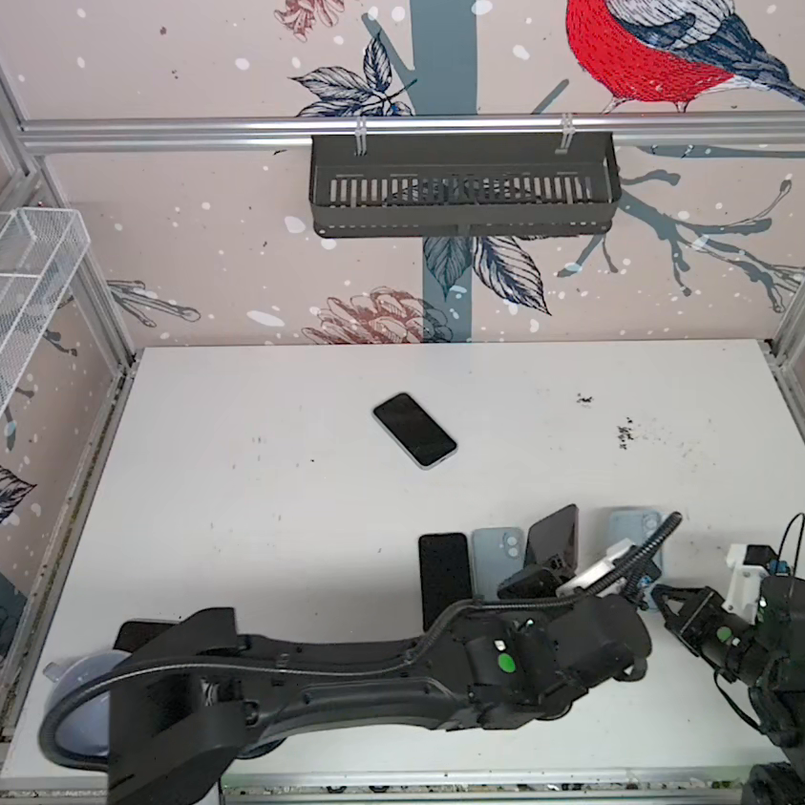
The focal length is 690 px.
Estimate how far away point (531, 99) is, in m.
0.96
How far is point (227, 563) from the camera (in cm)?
98.2
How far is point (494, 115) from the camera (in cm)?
97.6
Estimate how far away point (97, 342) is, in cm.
122.8
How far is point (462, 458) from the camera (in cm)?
108.9
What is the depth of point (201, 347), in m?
1.27
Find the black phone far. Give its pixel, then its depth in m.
(424, 438), 1.147 m
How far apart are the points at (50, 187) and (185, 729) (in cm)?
88.9
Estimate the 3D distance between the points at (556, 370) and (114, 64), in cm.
82.0
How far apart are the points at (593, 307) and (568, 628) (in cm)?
79.3
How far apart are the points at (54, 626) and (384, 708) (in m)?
0.63
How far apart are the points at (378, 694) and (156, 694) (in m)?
0.15
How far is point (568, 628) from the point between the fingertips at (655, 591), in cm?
36.1
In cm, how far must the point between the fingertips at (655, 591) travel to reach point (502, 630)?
37.2
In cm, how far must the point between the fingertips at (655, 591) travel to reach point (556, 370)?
47.4
